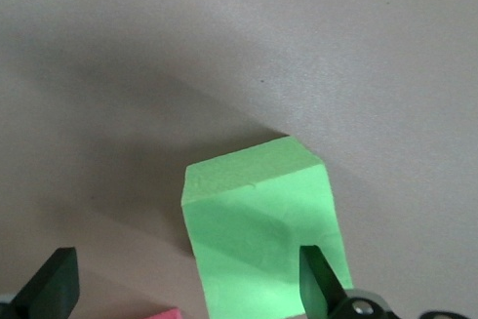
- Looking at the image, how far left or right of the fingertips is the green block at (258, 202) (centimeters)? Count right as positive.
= +2.8
